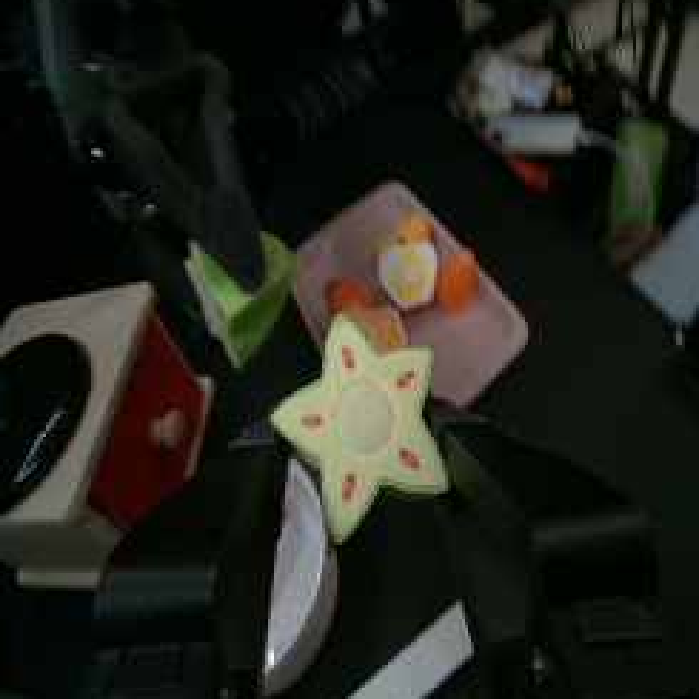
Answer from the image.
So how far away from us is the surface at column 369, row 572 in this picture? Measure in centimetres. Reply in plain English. In this image, the depth of the surface at column 369, row 572 is roughly 30.9 cm.
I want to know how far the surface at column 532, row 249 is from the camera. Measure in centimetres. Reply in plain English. Looking through the camera, the surface at column 532, row 249 is about 39.2 cm away.
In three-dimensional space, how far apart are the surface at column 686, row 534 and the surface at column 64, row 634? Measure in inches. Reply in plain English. The surface at column 686, row 534 and the surface at column 64, row 634 are 17.6 in apart.
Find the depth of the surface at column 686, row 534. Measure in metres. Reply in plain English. The surface at column 686, row 534 sits 0.271 m from the camera.
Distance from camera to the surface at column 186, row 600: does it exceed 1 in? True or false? True
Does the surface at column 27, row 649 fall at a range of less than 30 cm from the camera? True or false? False
